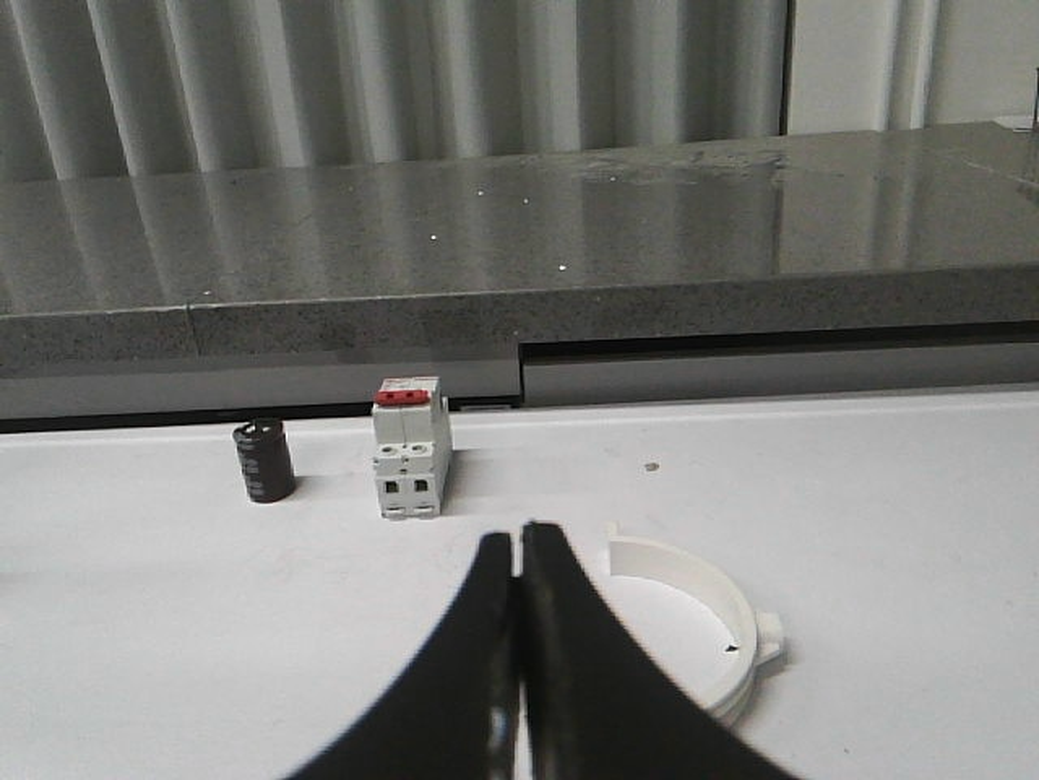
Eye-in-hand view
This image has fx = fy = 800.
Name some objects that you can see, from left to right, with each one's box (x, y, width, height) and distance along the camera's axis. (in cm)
black cylinder: [232, 418, 63, 86]; 48.7 cm
white plastic ring: [607, 523, 177, 202]; 34.9 cm

